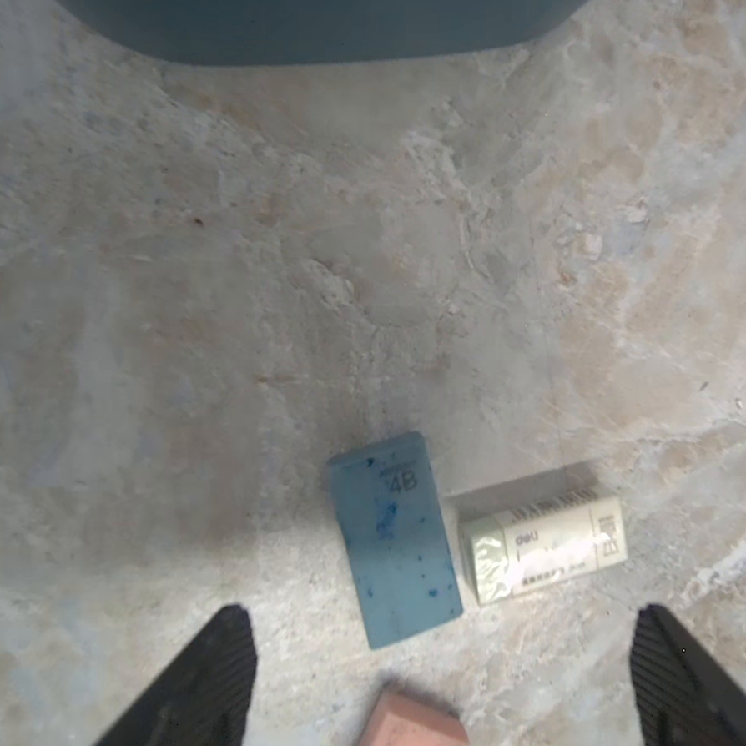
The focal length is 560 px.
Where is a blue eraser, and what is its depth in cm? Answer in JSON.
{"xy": [393, 536], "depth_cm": 13.8}
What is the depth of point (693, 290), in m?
0.168
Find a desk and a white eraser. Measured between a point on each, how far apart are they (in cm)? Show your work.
Desk: at (3, 320), depth: about 12.7 cm
White eraser: at (542, 536), depth: about 14.5 cm
Gap across the image: about 13.5 cm
Depth gap = 14.5 - 12.7 = 1.8 cm
Total distance = sqrt(gap across the image^2 + depth gap^2) = sqrt(13.5^2 + 1.8^2) = 13.6 cm
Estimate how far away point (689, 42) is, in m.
0.167
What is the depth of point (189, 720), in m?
0.071
